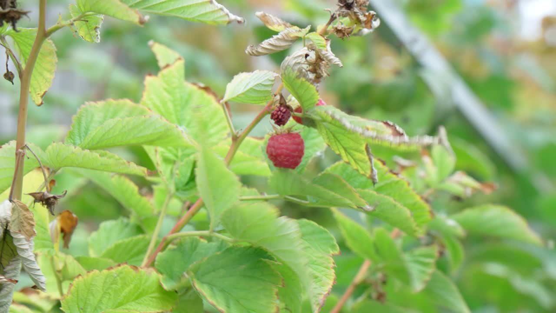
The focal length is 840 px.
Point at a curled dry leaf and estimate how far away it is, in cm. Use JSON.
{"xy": [278, 41], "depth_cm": 40.5}
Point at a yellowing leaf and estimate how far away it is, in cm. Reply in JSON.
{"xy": [41, 63], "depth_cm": 43.3}
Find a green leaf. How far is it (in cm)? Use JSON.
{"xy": [136, 134], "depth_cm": 39.9}
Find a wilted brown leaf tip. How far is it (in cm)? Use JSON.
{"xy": [47, 199], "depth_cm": 39.4}
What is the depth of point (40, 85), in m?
0.436
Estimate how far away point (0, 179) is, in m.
0.408
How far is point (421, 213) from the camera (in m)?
0.495
